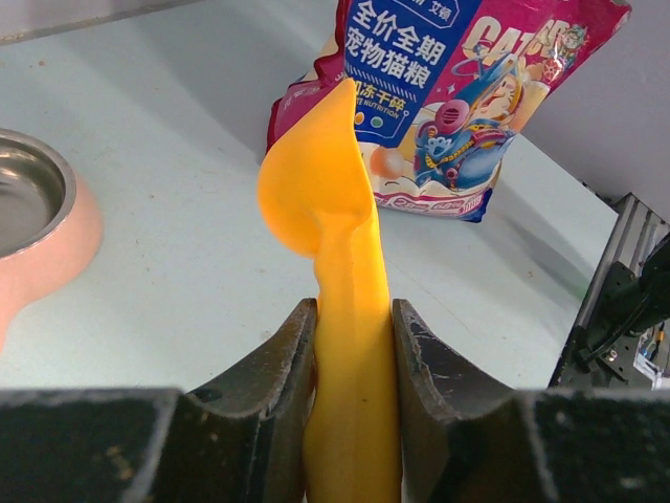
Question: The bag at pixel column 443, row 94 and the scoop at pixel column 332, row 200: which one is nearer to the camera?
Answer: The scoop, by the look of it.

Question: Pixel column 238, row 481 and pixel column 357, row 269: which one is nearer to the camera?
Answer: Pixel column 238, row 481, by the look of it.

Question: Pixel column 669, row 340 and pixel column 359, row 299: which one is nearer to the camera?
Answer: Pixel column 359, row 299, by the look of it.

